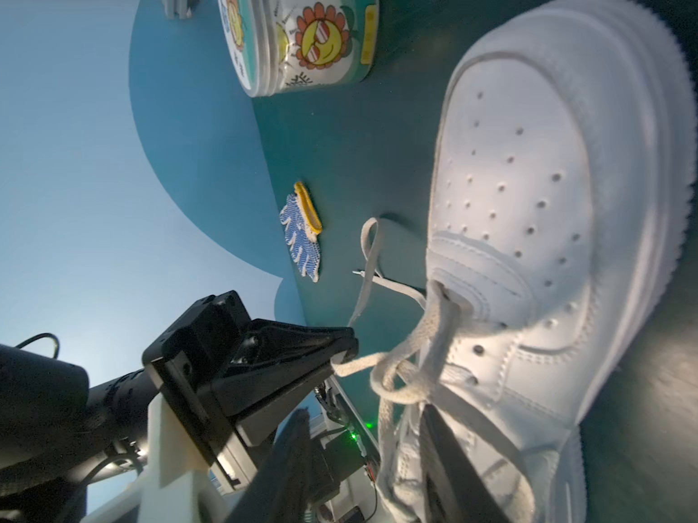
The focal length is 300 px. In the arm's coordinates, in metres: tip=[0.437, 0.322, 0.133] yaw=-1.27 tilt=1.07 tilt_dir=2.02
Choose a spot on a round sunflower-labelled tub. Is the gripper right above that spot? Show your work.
Round sunflower-labelled tub: at (300, 44)
Going straight down, the gripper lands at: (428, 377)
Gap right in the image ≈ -0.162 m
Gap up in the image ≈ 0.087 m
Image right, in the arm's axes = (cos(yaw), sin(yaw)) = (cos(-1.27), sin(-1.27)) = (0.296, -0.955)
Image up, in the arm's axes = (-sin(yaw), cos(yaw)) = (0.955, 0.296)
Move = gap right × image right + gap up × image up = -0.162 × (0.296, -0.955) + 0.087 × (0.955, 0.296) = (0.035, 0.180) m
New position = tip + move = (0.437, 0.322) + (0.035, 0.180) = (0.472, 0.502) m
Length of the move = √(0.035² + 0.180²) = 0.183 m
Lined up (within 0.02 m)? 0.183 ≥ 0.02, so no
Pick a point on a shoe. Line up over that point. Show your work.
Shoe: at (565, 159)
Going straight down, the gripper lands at: (428, 377)
Gap right in the image ≈ 0.001 m
Gap up in the image ≈ 0.068 m
Image right, in the arm's axes = (cos(yaw), sin(yaw)) = (cos(-1.27), sin(-1.27)) = (0.296, -0.955)
Image up, in the arm's axes = (-sin(yaw), cos(yaw)) = (0.955, 0.296)
Move = gap right × image right + gap up × image up = 0.001 × (0.296, -0.955) + 0.068 × (0.955, 0.296) = (0.065, 0.019) m
New position = tip + move = (0.437, 0.322) + (0.065, 0.019) = (0.502, 0.341) m
Length of the move = √(0.065² + 0.019²) = 0.068 m
Already lined up (within 0.02 m)? 0.068 ≥ 0.02, so no
